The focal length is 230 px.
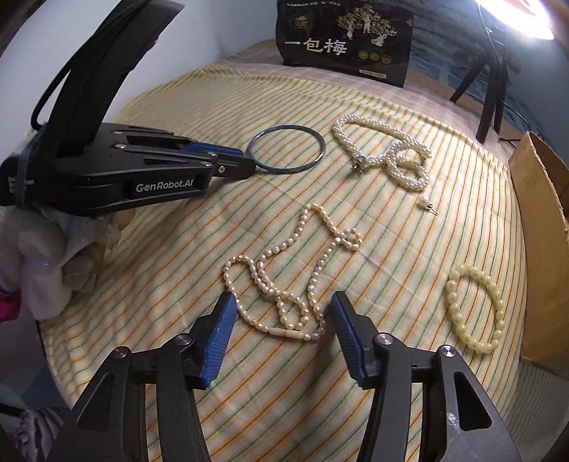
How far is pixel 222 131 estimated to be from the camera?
214mm

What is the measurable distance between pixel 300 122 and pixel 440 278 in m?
0.192

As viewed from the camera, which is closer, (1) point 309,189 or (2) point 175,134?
(1) point 309,189

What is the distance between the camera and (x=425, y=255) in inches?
4.98

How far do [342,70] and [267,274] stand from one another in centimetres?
36.7

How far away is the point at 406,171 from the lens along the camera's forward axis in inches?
6.63

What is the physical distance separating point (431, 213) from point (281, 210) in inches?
4.43

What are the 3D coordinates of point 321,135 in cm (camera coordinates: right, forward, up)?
(3.5, 19.9, 9.1)

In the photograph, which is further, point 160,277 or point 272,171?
point 272,171

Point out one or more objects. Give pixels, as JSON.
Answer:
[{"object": "pale yellow beaded bracelet", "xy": [475, 310]}, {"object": "long single-strand pearl necklace", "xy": [287, 273]}, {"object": "bangle", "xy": [286, 149]}, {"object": "open brown cardboard box", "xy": [546, 229]}]

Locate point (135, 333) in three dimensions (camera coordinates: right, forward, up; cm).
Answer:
(-10.0, 11.4, -6.7)

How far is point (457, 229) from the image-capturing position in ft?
0.439

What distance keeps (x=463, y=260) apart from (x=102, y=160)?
0.216 metres

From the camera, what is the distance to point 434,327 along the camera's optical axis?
10.2cm

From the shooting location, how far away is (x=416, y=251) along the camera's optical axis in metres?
0.129

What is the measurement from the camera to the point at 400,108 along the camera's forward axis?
0.223 meters

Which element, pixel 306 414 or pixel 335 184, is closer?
pixel 306 414

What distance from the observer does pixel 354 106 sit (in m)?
0.226
